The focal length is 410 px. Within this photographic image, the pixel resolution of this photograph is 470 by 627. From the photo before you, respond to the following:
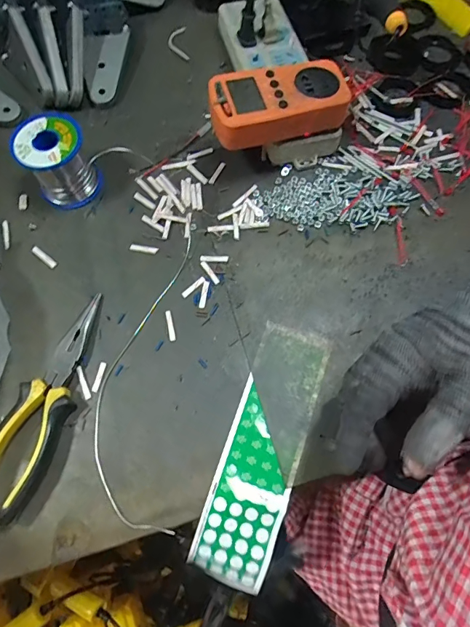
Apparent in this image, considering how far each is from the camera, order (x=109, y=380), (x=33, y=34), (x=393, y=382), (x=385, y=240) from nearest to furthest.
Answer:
(x=393, y=382)
(x=109, y=380)
(x=385, y=240)
(x=33, y=34)

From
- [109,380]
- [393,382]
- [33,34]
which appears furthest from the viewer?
[33,34]

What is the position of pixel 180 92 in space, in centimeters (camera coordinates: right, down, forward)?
(-6.6, -26.6, 49.1)

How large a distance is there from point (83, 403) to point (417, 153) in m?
0.42

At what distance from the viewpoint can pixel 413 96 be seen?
0.47m

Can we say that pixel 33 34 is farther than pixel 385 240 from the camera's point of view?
Yes

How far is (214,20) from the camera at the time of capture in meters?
0.53

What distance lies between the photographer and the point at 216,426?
1.131 ft

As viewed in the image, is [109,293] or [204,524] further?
[109,293]

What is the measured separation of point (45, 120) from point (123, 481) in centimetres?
34.1

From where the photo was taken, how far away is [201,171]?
43.4 centimetres

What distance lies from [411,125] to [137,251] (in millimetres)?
332

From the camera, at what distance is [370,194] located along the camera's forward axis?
16.46 inches

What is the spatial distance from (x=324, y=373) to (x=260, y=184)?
0.21m

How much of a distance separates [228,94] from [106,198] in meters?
0.16

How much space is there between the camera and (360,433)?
0.815 feet

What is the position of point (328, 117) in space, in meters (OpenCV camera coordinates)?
(0.089, -0.187, 0.389)

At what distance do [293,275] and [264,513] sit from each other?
0.21 m

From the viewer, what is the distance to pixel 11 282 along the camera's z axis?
399 mm

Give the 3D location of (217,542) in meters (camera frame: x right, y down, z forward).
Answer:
(-0.013, 0.180, 0.320)

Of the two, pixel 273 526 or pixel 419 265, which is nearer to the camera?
pixel 273 526

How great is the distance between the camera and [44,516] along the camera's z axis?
0.32 meters

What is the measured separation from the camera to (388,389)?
0.24m
